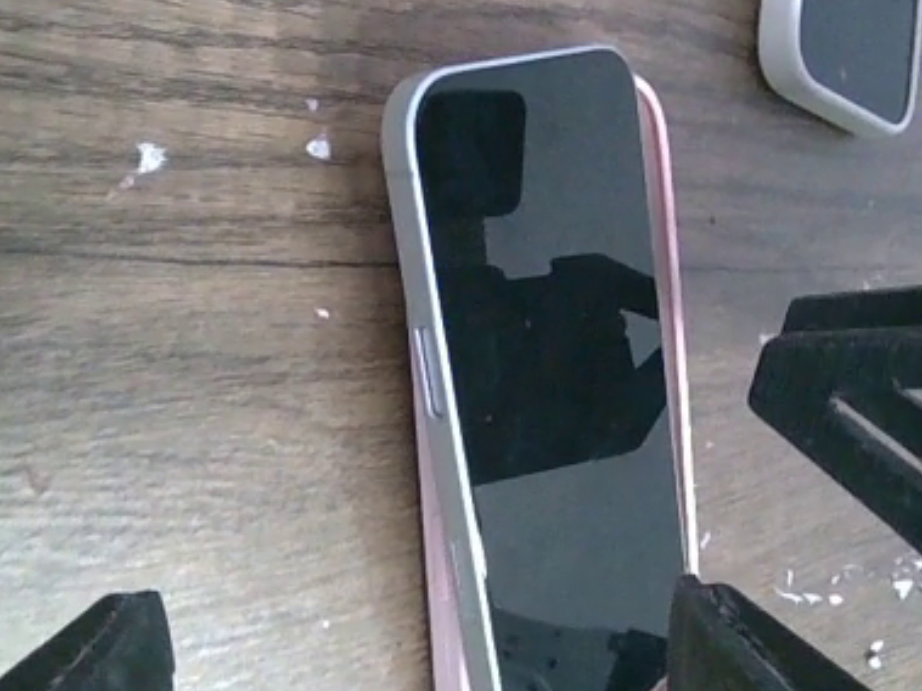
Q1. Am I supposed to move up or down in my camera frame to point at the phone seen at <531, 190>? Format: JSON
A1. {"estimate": "up"}

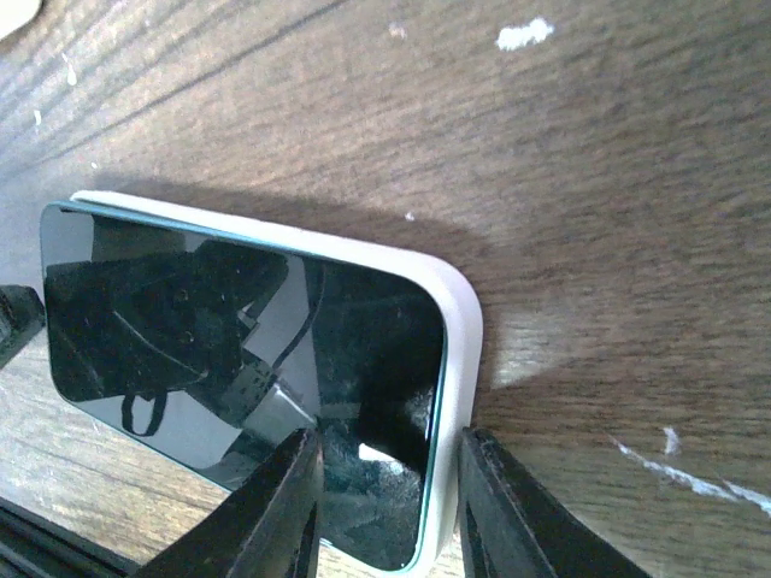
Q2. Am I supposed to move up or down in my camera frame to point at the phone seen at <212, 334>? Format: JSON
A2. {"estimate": "up"}

